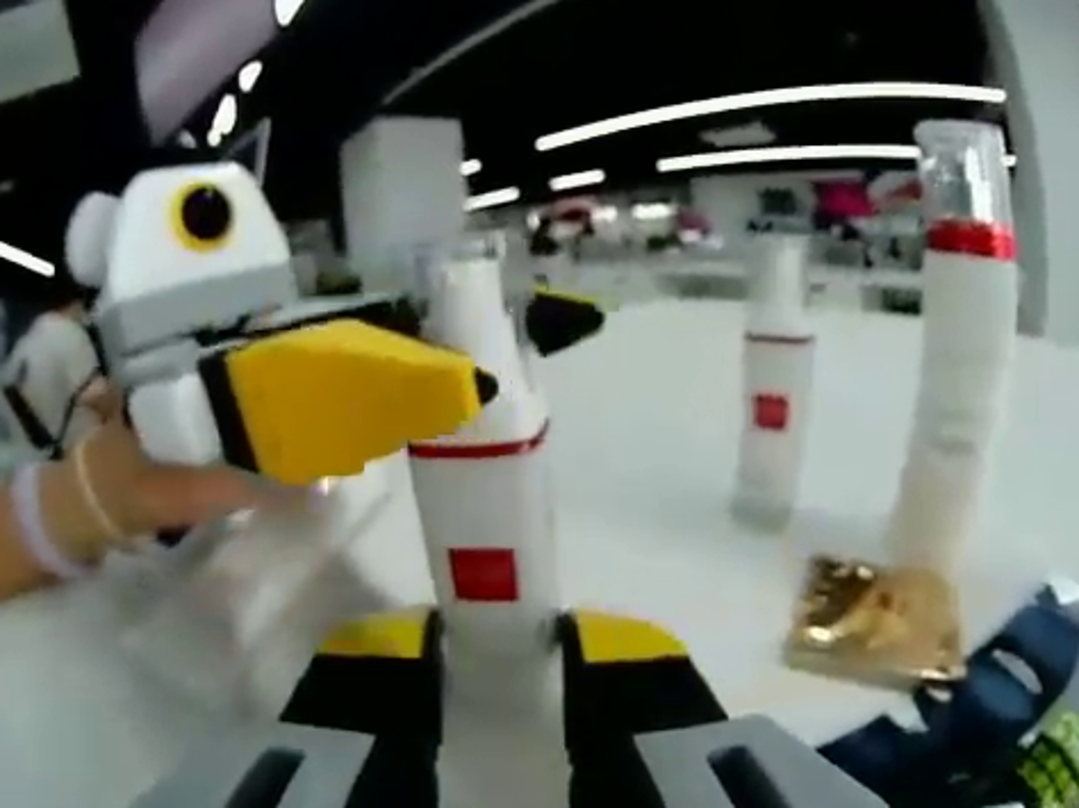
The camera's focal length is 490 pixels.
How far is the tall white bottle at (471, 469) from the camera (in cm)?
9.7
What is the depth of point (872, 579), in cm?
13.3
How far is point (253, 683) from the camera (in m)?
0.126
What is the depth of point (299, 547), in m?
0.207
